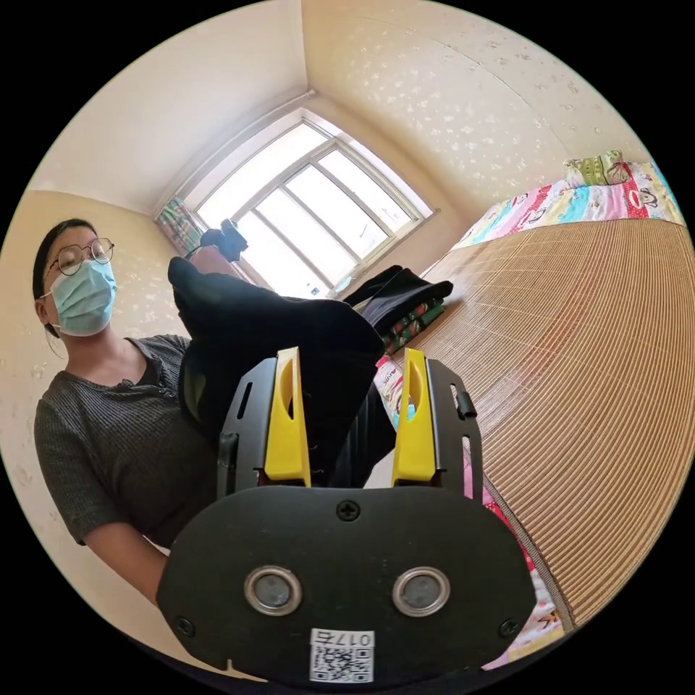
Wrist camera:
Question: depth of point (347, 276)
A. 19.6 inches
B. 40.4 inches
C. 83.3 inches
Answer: C. 83.3 inches

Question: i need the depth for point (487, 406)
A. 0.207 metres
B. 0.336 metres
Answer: B. 0.336 metres

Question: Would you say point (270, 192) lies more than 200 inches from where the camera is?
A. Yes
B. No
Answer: B. No

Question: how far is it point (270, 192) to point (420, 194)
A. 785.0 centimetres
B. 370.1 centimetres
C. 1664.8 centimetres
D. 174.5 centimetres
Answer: D. 174.5 centimetres

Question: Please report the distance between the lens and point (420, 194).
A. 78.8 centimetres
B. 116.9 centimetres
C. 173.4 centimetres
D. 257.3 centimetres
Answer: C. 173.4 centimetres

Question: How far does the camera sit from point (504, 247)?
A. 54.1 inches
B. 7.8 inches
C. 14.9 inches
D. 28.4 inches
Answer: D. 28.4 inches

